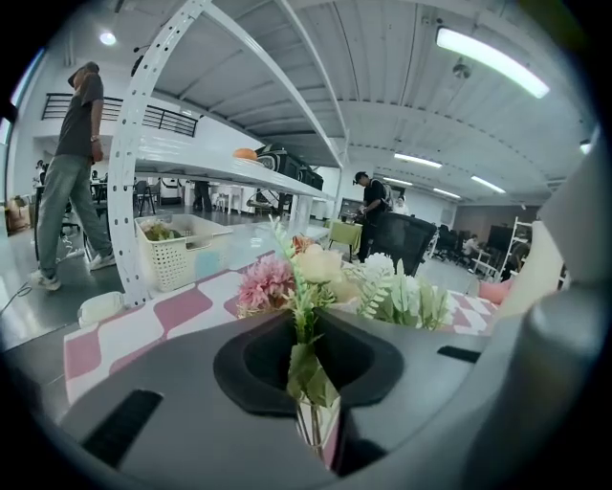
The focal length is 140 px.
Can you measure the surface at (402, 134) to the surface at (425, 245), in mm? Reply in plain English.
The distance is about 3065 mm.
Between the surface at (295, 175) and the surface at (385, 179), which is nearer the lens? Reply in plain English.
Looks like the surface at (295, 175).
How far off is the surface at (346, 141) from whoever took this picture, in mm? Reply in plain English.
Roughly 1651 mm from the viewpoint.
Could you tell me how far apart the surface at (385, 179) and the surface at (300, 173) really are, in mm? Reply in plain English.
That's roughly 5201 mm.
